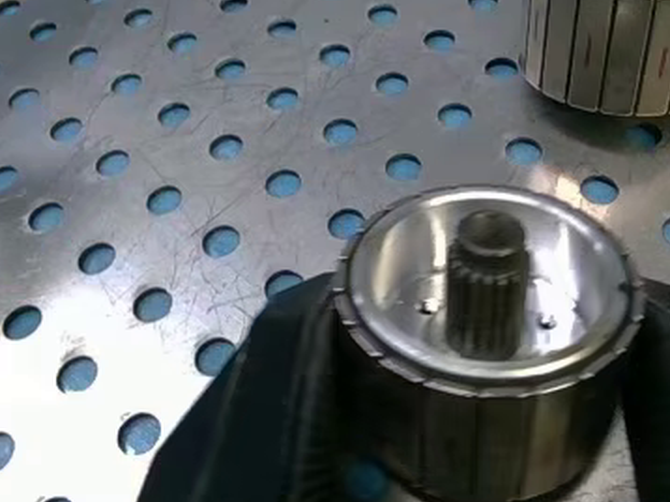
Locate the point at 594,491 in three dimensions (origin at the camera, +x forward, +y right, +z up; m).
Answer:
(0.093, 0.033, -0.031)

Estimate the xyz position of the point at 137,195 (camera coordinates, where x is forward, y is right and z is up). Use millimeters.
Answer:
(137, -36, 10)

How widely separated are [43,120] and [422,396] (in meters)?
0.110

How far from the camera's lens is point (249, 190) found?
0.133 metres

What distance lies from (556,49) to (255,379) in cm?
8.2

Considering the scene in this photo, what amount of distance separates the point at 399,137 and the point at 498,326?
6.6cm

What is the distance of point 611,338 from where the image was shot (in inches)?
3.07

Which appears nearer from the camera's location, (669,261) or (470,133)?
(669,261)

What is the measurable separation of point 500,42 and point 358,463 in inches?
3.56

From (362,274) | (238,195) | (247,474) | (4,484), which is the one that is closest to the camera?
(247,474)

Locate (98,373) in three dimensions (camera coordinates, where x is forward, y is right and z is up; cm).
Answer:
(11.7, -3.6, -1.9)

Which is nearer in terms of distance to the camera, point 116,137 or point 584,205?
point 584,205

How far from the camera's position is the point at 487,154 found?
131mm

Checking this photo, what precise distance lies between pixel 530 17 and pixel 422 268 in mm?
63

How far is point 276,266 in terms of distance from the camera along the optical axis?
0.402ft

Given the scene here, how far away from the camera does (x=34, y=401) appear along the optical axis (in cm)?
11.6

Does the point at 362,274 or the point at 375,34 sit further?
the point at 375,34

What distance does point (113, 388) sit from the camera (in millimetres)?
115

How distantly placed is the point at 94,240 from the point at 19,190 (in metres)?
0.022

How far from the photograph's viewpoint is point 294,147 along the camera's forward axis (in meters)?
0.138

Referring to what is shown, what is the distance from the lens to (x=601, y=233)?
87mm

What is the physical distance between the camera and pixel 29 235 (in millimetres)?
135

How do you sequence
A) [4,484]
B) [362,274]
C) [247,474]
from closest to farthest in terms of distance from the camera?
[247,474], [362,274], [4,484]
